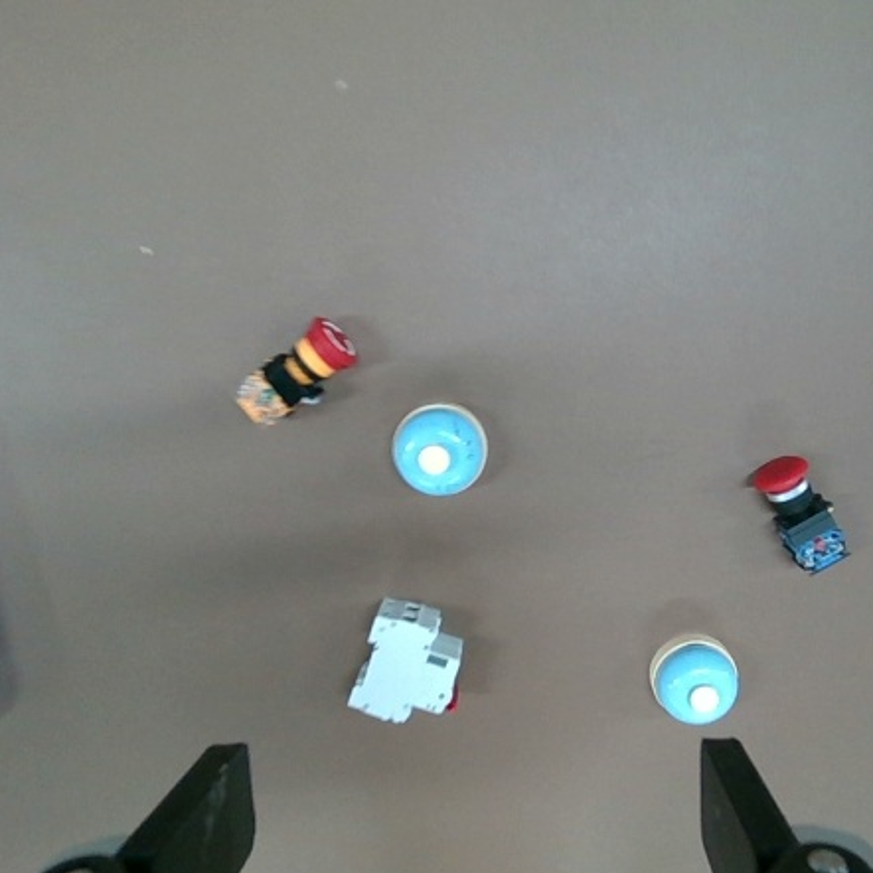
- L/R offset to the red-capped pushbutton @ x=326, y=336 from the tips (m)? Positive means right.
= -0.113
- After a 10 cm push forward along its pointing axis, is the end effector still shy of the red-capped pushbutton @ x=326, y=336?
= yep
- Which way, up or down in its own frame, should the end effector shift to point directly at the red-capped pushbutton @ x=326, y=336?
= up
